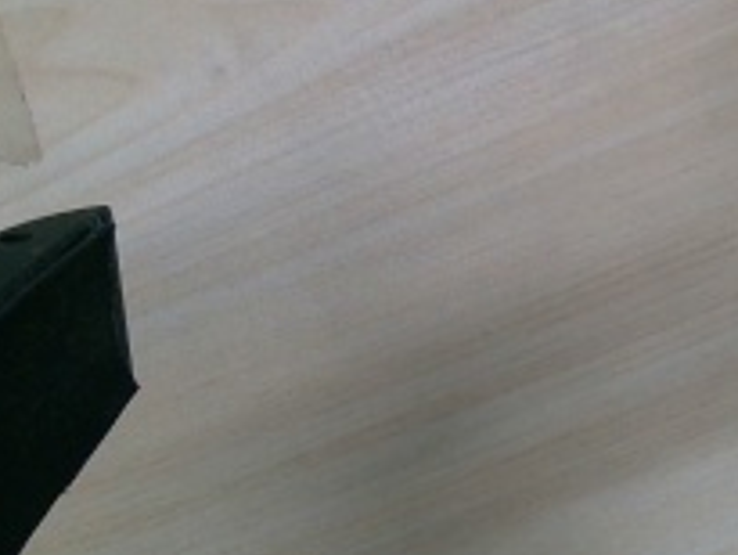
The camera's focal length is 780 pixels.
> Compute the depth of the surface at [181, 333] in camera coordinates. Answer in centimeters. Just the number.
15.8
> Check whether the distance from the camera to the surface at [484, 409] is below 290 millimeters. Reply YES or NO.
YES
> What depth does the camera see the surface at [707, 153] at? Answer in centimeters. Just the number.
15.1
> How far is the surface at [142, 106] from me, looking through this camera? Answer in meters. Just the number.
0.166
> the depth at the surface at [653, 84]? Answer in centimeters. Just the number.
15.4
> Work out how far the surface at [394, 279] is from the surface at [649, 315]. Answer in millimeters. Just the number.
50
